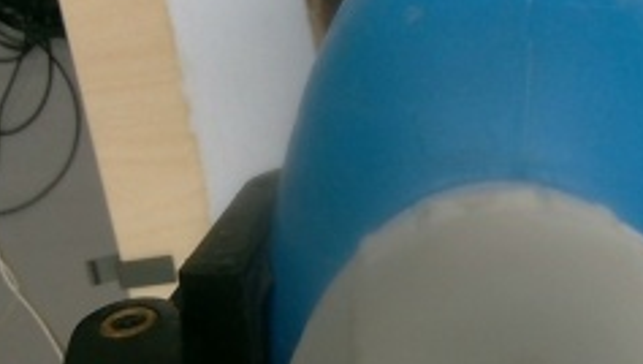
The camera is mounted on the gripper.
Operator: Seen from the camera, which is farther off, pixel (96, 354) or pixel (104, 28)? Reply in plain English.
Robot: Between pixel (104, 28) and pixel (96, 354), the one that lies farther from the camera is pixel (104, 28).
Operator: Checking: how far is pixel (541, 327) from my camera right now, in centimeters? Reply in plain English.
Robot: The depth of pixel (541, 327) is 5.3 centimetres.
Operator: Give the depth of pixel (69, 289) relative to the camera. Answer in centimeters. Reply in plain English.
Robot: The depth of pixel (69, 289) is 122.1 centimetres.
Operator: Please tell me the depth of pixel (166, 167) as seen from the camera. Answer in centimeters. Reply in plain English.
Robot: The estimated depth of pixel (166, 167) from the camera is 43.4 centimetres.
